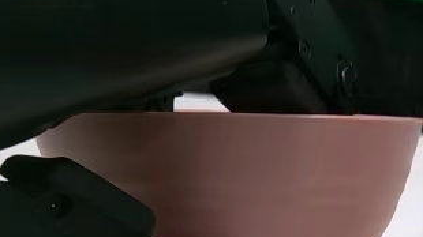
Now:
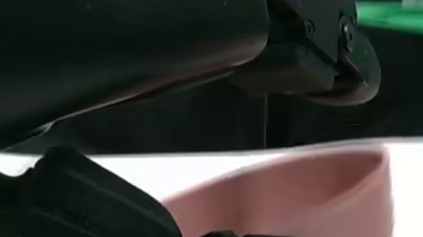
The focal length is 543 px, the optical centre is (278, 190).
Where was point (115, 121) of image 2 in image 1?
[380, 90]
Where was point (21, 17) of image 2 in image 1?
on the gripper
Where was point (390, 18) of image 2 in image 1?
out of view
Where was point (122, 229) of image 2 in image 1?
on the gripper
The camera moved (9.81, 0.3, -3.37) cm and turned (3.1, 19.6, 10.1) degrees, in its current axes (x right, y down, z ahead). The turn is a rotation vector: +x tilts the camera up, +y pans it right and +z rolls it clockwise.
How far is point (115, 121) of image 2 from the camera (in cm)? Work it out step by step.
Match in image 1: (380, 90)
Lens distortion: small
With the camera's turn undone = (380, 90) rotated by (-3.1, -19.6, -10.1) degrees = (177, 120)
Shift in x = 177 − 115 = 62 px
Pixels from centre = 177 − 278 = -101 px
Depth = (focal length × move right − pixels from centre × move ahead) / shift = (543 × 9.81 − (-101) × (-3.37)) / 62 = (5326.83 − 340.37) / 62 = 4986.46 / 62 = 80.4 cm
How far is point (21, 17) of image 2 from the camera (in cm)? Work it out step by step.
Match in image 1: it moves with the camera, so can't triangulate
Depth by eye ≈ 6.0 cm
